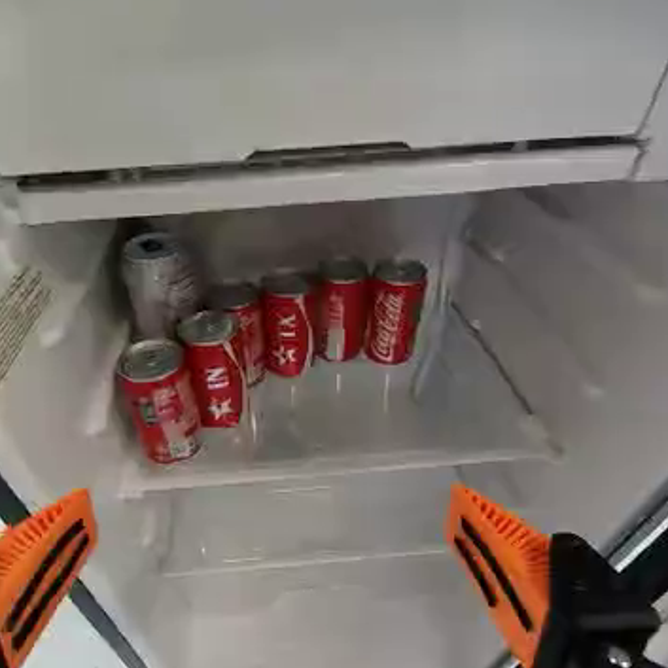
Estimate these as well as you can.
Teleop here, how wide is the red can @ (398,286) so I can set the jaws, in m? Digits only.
0.049
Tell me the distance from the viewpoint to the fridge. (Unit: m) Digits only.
0.226
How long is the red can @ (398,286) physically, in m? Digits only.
0.108
